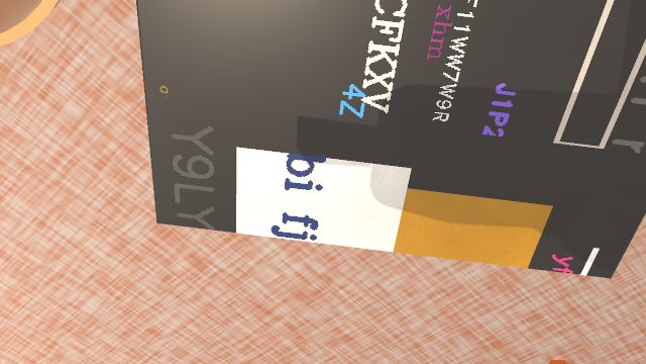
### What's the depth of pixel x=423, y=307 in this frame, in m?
Depth: 0.349 m.

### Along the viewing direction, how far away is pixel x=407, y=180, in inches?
The camera is 7.9 in from pixel x=407, y=180.

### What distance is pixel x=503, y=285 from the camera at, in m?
It's about 0.334 m away.

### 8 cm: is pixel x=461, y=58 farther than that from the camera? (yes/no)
Yes

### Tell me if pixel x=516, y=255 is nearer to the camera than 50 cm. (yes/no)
Yes

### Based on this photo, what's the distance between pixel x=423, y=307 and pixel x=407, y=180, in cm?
roughly 17.0 cm

